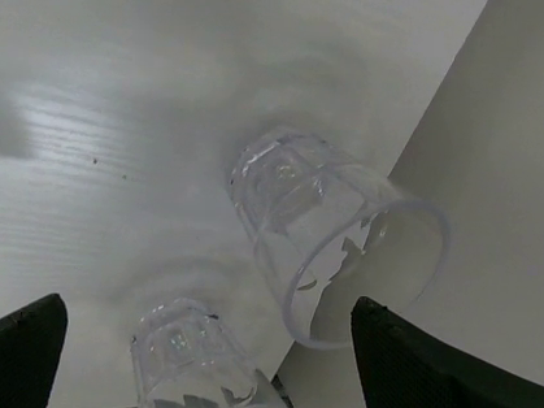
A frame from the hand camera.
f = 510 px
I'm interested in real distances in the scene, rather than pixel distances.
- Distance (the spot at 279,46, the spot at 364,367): 5 in
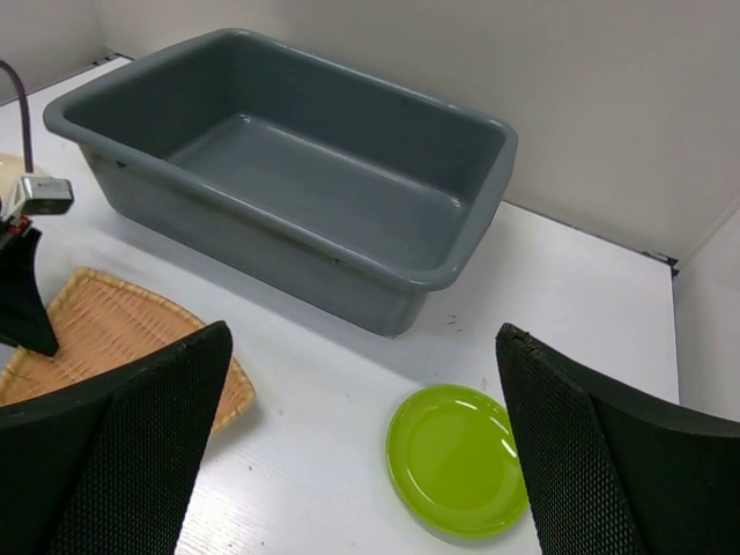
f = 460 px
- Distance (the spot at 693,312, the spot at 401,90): 21 in
